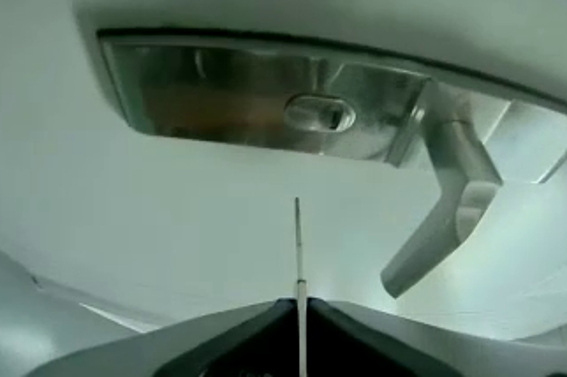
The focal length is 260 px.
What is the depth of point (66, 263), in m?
0.473
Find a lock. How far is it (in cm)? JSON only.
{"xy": [317, 115], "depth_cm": 14.1}
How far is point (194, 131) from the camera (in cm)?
15.9
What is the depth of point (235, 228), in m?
0.268
